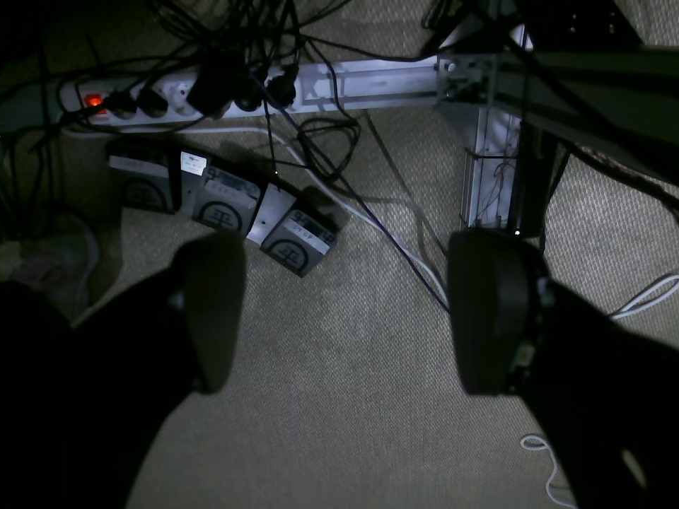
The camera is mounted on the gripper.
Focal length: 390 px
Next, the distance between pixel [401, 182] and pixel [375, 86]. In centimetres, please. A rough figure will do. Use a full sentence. Between pixel [401, 182] and pixel [375, 86], the distance is 16 cm.
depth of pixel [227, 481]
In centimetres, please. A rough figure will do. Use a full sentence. Pixel [227, 481] sits 96 cm from the camera.
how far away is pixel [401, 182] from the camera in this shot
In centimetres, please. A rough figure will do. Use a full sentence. Measured from the camera, pixel [401, 182] is 60 cm away.
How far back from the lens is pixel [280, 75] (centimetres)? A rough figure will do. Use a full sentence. Relative to the camera, pixel [280, 75] sits at a depth of 46 cm.
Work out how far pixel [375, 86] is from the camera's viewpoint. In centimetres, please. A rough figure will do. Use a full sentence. From the lens, pixel [375, 86] is about 49 cm away.
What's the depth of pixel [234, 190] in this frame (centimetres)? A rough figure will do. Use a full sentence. As far as I can tell, pixel [234, 190] is 59 cm from the camera.
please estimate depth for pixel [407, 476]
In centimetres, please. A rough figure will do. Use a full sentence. The distance from the camera to pixel [407, 476] is 87 cm.
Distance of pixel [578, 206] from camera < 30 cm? No.
